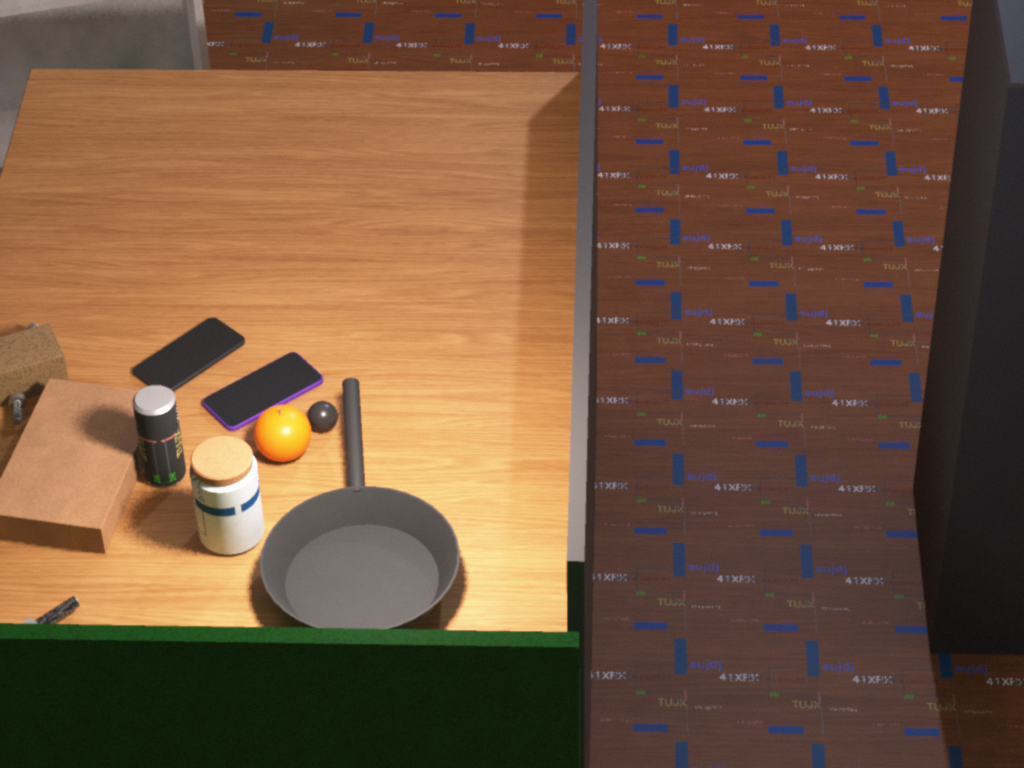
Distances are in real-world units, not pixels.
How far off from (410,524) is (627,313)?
139.6 centimetres

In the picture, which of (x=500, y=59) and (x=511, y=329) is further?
(x=500, y=59)

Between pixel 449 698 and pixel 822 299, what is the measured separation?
2.082m

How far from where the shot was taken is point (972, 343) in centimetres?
350.8

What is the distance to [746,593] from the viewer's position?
4.047 metres

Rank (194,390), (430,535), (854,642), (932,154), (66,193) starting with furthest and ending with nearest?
(932,154) → (854,642) → (66,193) → (194,390) → (430,535)

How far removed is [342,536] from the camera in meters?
3.202

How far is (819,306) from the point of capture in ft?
14.854

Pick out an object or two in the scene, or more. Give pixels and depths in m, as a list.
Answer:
- jar [226, 495]: 3.111 m
- phone [189, 355]: 3.440 m

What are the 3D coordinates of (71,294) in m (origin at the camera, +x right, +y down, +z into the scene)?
(-0.600, -0.122, 3.546)

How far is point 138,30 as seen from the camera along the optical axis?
4404 millimetres

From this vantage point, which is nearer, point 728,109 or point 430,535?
point 430,535

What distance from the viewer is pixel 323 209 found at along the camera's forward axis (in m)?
3.667

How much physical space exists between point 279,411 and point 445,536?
28.1 centimetres

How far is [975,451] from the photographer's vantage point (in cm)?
364.7

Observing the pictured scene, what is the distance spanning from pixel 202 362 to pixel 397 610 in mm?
513

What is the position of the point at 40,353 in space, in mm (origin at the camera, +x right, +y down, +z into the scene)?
(-612, -40, 3376)

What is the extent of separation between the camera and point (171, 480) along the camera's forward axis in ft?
10.712
